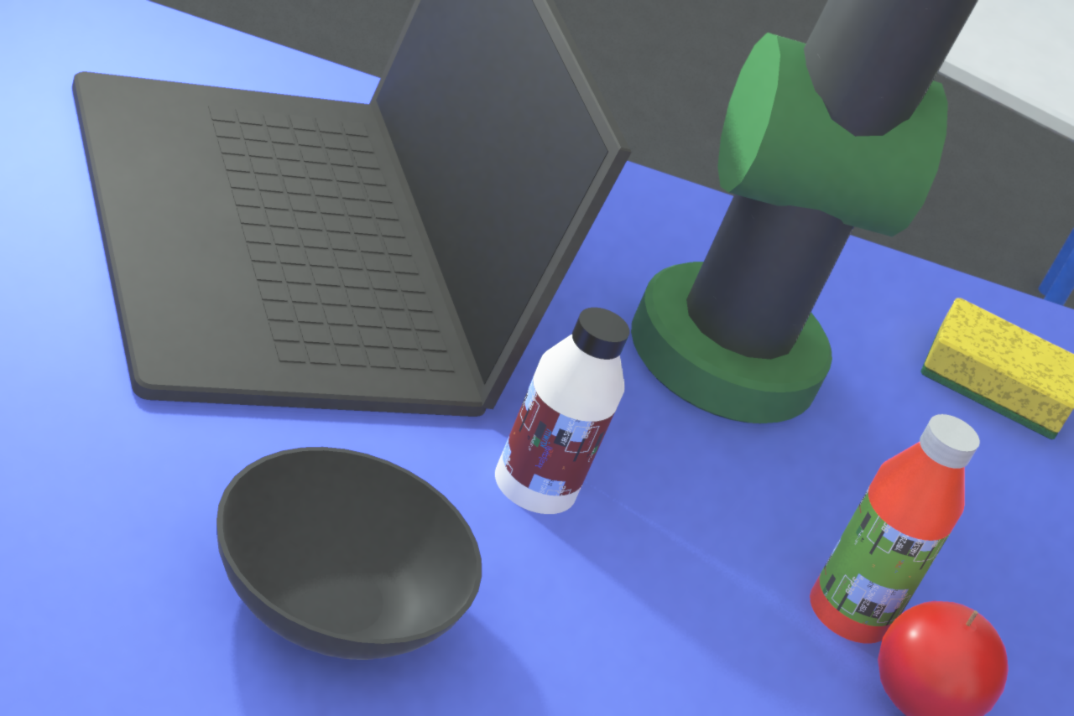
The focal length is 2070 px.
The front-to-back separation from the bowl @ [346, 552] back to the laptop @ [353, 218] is 0.23 m.
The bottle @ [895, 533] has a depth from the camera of 1.16 m.
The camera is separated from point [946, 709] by 1.14 m.
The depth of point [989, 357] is 1.44 m.
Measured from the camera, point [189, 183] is 1.33 m away.
